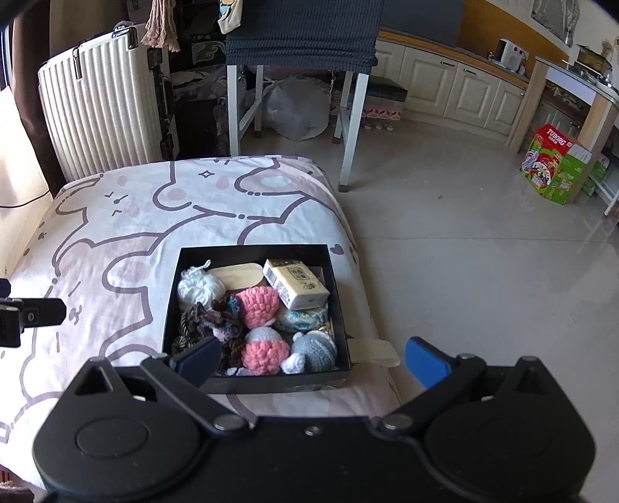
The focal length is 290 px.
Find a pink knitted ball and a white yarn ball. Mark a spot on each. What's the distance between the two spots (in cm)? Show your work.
Pink knitted ball: pixel (257, 304), depth ≈ 32.8 cm
White yarn ball: pixel (199, 288), depth ≈ 32.5 cm
Gap in the image plane ≈ 7.3 cm
Depth gap = 32.8 - 32.5 = 0.3 cm
Total distance = √(gap in the image plane² + depth gap²) = √(7.3² + 0.3²) = 7.3 cm
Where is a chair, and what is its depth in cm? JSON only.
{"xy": [302, 30], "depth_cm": 50.7}
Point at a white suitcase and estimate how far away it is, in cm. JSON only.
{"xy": [101, 104], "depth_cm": 47.6}
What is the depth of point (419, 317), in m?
0.62
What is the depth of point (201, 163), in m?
0.61
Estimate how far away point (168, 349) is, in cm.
27.3
